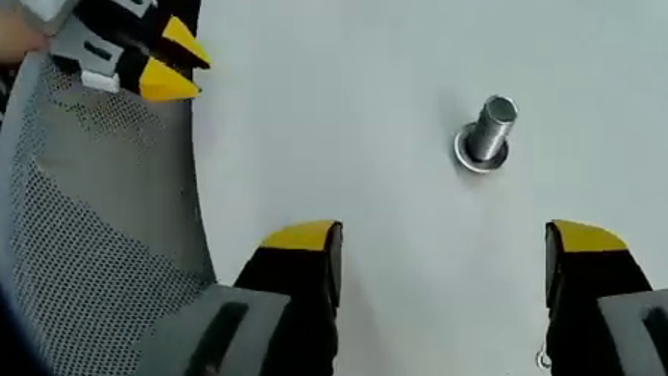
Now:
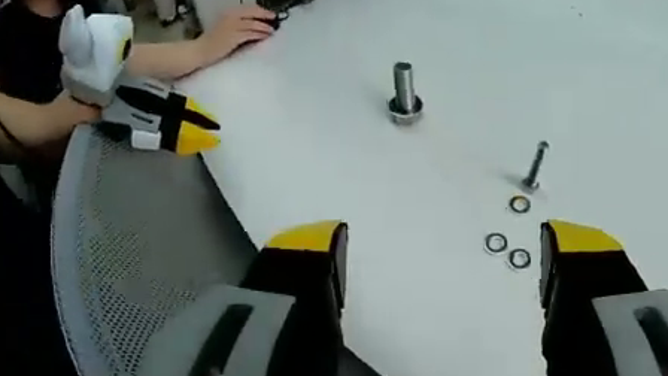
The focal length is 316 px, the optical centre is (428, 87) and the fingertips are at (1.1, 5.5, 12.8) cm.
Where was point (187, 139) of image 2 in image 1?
[151, 85]
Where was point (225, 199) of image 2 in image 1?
[195, 167]
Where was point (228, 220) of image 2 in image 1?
[193, 193]
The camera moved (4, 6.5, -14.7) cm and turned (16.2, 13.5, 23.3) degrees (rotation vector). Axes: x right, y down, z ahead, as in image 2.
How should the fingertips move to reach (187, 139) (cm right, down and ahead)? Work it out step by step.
Match in image 1: (151, 85)
Lens distortion: too large to triangulate
Depth by eye: about 23.7 cm
Right of the camera: about -23.4 cm
Down from the camera: about 5.1 cm
Offset = (right, down, depth) - fingertips = (-23.4, 5.1, 23.7) - (1.1, 5.5, 12.8) = (-24.5, -0.4, 10.9) cm
Would closing now pinch that exact spot? no
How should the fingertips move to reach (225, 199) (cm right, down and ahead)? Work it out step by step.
Match in image 1: (195, 167)
Lens distortion: too large to triangulate
Depth by eye: about 26.1 cm
Right of the camera: about -20.8 cm
Down from the camera: about 11.5 cm
Offset = (right, down, depth) - fingertips = (-20.8, 11.5, 26.1) - (1.1, 5.5, 12.8) = (-21.9, 6.0, 13.3) cm
Would closing now pinch that exact spot? no
